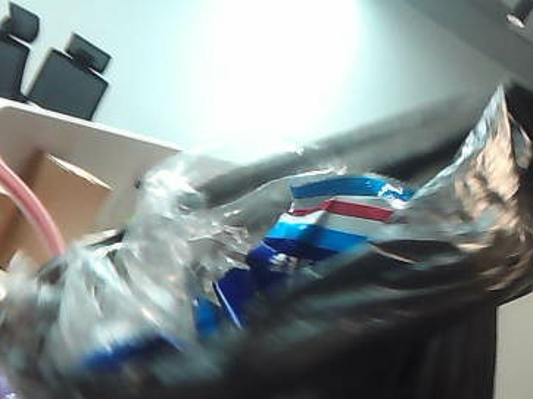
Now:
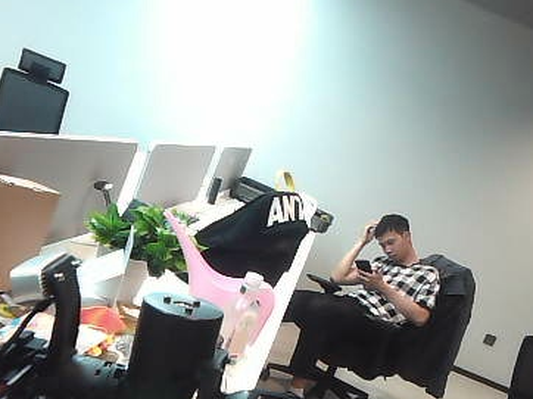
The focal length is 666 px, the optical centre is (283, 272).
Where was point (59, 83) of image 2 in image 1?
[101, 73]
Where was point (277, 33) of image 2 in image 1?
[324, 67]
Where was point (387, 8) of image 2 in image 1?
[436, 64]
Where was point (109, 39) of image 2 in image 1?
[159, 41]
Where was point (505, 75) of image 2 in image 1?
out of view
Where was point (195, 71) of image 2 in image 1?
[237, 88]
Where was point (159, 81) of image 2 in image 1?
[200, 91]
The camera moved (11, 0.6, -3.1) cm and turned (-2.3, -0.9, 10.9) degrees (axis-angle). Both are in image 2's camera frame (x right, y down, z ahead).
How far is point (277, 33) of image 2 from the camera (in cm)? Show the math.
In image 1: (324, 67)
Lens distortion: small
Without the rotation = (324, 67) rotated by (2.3, 0.9, -10.9) degrees = (292, 32)
Parallax in x = 292 - 277 = 15 px
Pixels from centre = 292 - 283 = 9 px
Depth = (focal length * move right - pixels from centre * move ahead) / parallax = (666 * 11 - 9 * (-3.1)) / 15 = (7326 - (-27.9)) / 15 = 7353.9 / 15 = 490.3 cm
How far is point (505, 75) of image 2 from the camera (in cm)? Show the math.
In image 1: out of view, so can't triangulate
Depth ≈ 488.4 cm
